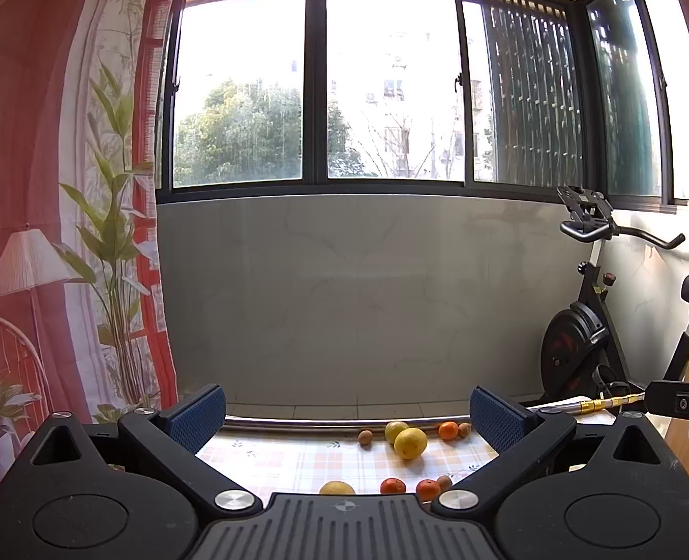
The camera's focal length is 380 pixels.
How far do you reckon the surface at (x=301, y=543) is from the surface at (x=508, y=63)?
2.22 metres
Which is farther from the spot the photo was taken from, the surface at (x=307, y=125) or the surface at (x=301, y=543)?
the surface at (x=307, y=125)
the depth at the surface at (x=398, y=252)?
1.65 metres
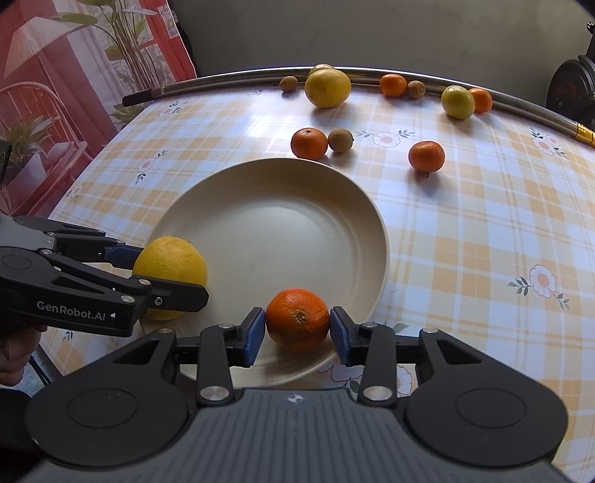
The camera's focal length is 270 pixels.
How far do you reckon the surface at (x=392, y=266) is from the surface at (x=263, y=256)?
0.10 metres
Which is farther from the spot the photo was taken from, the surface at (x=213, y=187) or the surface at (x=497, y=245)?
the surface at (x=213, y=187)
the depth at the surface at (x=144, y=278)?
0.14 metres
